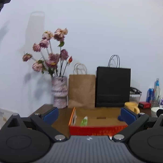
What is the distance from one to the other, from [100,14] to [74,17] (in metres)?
0.237

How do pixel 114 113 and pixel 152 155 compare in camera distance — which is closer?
pixel 152 155

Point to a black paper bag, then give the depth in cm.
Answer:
[113,87], 70.8 cm

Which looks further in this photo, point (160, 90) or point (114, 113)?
point (160, 90)

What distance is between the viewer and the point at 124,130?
2.53 inches

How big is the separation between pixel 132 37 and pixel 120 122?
73.1 cm

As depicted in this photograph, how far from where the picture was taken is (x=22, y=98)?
87.9 cm

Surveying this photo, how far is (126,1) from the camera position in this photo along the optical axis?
74.6 centimetres

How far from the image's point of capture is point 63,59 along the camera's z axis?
64.5 cm

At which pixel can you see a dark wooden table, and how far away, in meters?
[63, 118], 0.567 meters

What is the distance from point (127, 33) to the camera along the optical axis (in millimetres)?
776

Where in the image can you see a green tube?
(84,121)

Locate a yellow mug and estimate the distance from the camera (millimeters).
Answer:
[131, 106], 583 millimeters

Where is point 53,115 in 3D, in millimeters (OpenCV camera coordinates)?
(-38, 45, 124)

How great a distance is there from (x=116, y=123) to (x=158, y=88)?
60.0 cm

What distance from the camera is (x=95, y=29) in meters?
0.793

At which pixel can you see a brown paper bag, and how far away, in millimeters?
(81, 91), 767 millimeters

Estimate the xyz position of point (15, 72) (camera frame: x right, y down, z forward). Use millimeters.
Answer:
(-672, -89, 864)

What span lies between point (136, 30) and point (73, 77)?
735mm

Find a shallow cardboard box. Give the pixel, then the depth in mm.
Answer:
(97, 129), 350 mm

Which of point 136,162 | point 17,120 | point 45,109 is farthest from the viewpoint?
point 45,109

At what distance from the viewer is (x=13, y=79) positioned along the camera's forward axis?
87.1cm

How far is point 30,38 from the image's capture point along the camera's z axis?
2.726 feet
